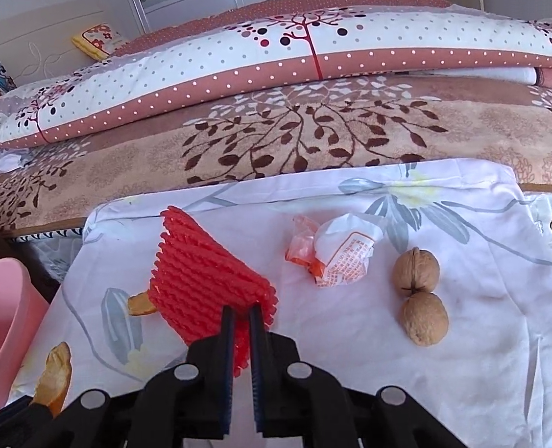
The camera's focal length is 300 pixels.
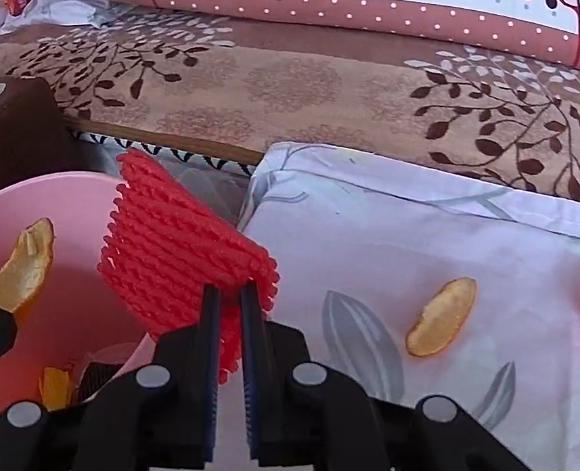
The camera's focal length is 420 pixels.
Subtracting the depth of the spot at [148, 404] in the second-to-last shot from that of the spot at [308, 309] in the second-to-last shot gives 14.9 cm.
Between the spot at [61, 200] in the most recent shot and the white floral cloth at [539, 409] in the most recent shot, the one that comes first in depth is the white floral cloth at [539, 409] in the most recent shot.
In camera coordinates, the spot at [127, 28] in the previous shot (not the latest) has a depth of 176.1 cm.
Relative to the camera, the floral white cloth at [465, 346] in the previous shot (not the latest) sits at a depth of 16.1 cm.
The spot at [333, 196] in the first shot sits 27.8 cm from the camera.
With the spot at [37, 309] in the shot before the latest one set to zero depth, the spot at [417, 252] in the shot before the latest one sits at -3.8 cm.
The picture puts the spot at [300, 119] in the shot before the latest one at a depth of 39.0 cm.
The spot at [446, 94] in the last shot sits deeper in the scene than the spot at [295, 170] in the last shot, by 6.3 cm.
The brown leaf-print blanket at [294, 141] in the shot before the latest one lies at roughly 35.7 cm from the camera.
